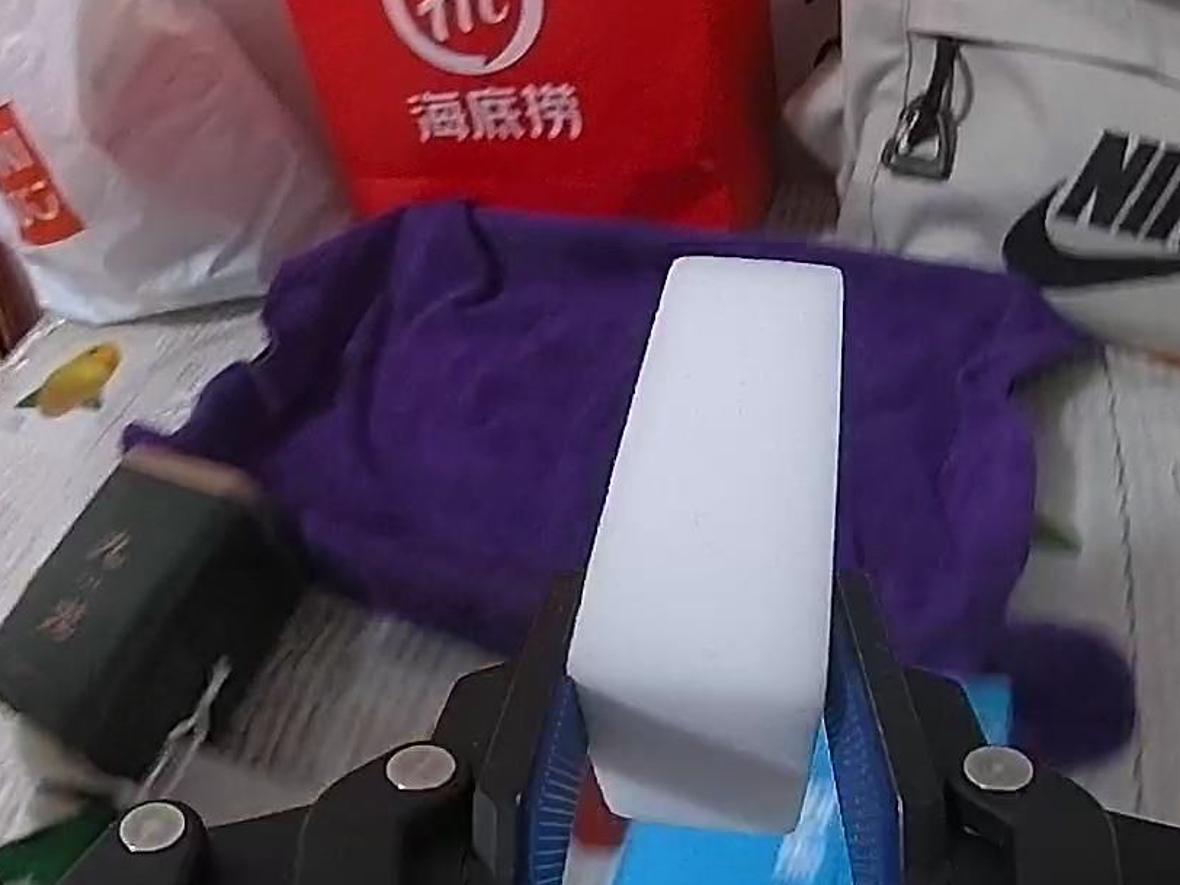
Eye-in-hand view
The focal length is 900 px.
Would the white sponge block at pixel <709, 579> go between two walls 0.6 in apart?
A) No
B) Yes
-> A
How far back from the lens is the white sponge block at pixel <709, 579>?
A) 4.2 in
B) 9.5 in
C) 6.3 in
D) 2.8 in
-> A
